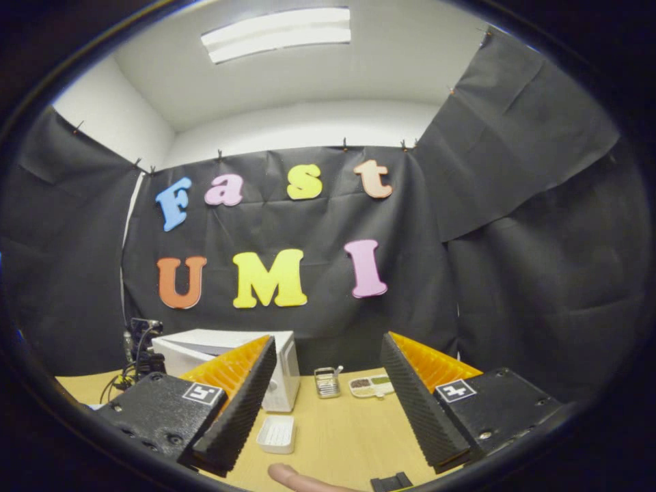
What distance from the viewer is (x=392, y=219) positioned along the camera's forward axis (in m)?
1.098

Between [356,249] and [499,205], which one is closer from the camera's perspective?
[499,205]

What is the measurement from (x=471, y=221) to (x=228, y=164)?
1.413 m

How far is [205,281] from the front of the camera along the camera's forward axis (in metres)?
0.971

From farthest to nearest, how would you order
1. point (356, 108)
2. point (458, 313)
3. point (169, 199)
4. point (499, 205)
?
point (356, 108)
point (169, 199)
point (458, 313)
point (499, 205)

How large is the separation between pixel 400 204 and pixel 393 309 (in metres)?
0.621

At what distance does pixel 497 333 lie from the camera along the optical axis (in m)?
0.626

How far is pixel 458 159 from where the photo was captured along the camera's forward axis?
0.853 m

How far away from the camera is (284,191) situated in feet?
3.849

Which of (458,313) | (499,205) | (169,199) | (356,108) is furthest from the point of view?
(356,108)

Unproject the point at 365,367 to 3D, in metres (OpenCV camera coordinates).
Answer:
(0.186, 0.649, 0.882)

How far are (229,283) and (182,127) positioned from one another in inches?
89.92

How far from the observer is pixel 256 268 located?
1.039 metres

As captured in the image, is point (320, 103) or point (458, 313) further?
point (320, 103)

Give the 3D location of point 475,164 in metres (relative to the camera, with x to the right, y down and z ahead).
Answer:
(0.660, -0.414, 0.747)

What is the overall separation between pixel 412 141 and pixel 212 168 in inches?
54.31

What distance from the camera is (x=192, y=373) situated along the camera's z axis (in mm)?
79

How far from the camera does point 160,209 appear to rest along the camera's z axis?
1.003 meters

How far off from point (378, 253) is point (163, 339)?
39.44 inches

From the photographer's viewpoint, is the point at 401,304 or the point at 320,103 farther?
the point at 320,103

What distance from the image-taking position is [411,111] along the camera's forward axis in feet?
5.953

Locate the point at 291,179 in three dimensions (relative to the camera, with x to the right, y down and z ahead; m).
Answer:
(-0.207, -0.435, 1.193)
